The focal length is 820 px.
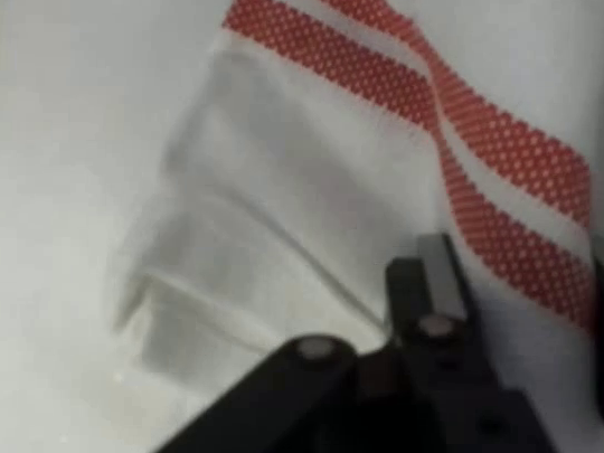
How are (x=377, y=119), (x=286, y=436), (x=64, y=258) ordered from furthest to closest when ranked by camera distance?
(x=64, y=258) > (x=377, y=119) > (x=286, y=436)

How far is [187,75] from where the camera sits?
188 mm

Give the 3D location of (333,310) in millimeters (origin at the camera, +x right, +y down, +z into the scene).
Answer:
(7, 19, 182)

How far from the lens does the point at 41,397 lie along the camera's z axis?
20.2 centimetres

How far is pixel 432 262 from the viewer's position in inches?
6.13

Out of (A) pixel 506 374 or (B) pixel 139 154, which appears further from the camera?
(B) pixel 139 154

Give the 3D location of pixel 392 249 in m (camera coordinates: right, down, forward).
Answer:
(0.019, 0.005, 0.176)

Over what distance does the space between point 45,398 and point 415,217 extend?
99 mm

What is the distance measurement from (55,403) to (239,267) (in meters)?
0.058

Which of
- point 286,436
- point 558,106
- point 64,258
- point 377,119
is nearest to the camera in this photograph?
point 286,436

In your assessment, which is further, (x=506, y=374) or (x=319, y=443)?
(x=506, y=374)

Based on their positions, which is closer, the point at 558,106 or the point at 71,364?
the point at 558,106

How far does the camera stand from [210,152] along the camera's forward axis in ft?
0.601

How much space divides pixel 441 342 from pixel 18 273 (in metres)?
0.115

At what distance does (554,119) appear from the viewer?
13.7 cm

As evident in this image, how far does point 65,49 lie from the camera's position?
191 millimetres

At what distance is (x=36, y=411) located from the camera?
20.2cm

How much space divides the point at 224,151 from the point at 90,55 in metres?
0.039

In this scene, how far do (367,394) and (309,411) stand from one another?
15mm

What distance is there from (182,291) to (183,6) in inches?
2.53

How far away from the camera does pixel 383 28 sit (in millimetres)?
167

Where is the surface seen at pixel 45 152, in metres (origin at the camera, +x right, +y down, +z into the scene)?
(-0.059, -0.017, 0.194)

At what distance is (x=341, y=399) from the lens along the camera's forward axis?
0.381 feet
